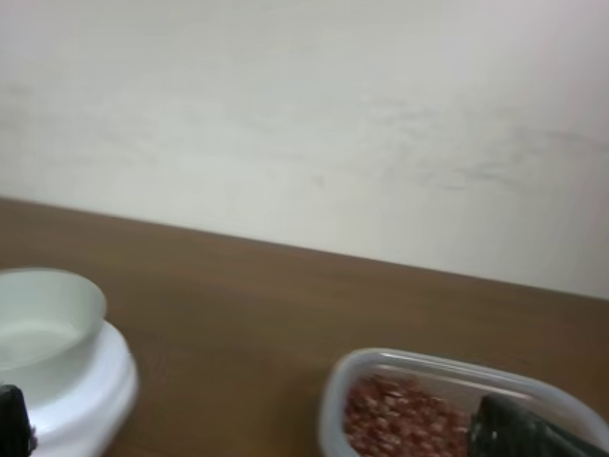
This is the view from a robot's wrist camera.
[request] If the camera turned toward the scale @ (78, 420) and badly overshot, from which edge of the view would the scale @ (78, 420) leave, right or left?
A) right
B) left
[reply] A
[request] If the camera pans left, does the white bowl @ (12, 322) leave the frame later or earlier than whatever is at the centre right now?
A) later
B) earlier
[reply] A
